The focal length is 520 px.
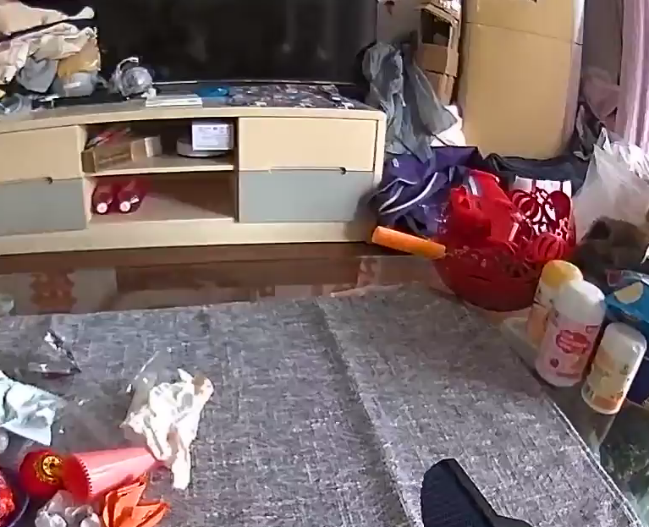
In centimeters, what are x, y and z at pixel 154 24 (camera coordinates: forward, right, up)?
(173.1, -58.2, 91.3)

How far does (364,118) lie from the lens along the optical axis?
1.688m

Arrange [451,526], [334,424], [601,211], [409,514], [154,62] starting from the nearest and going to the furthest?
[451,526]
[409,514]
[334,424]
[601,211]
[154,62]

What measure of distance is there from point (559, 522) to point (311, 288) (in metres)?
0.405

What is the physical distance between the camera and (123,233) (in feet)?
5.415

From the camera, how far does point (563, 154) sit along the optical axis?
186.0 cm

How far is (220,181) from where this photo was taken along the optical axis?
186.5 centimetres

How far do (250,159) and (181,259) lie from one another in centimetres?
39.7

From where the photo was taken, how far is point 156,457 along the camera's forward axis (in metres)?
0.337

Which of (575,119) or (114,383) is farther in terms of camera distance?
(575,119)

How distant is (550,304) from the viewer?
0.540 m

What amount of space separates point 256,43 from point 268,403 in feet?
5.685

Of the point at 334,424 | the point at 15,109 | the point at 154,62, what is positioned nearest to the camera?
the point at 334,424

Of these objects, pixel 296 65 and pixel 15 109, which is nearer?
pixel 15 109

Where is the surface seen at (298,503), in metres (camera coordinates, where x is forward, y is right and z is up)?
(0.349, -0.014, -0.173)

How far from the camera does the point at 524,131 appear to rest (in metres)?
1.883

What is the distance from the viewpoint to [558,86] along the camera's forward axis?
5.819ft

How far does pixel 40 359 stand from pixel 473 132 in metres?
1.856

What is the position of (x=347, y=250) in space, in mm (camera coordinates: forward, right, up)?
(1811, 80, 44)

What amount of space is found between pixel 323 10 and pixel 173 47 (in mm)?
600

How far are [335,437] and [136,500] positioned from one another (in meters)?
0.177

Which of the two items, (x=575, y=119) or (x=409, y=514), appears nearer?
(x=409, y=514)

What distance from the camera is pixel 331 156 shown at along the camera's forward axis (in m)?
1.708
